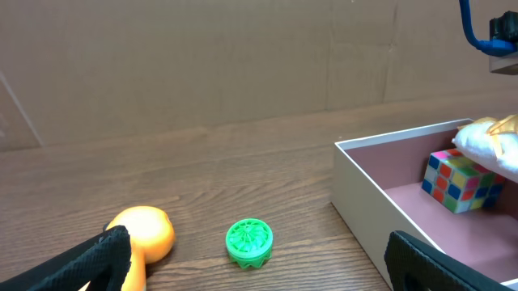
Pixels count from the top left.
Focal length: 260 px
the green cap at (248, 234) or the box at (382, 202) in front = box
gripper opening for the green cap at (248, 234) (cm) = 4.8
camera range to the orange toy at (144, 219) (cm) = 27.1
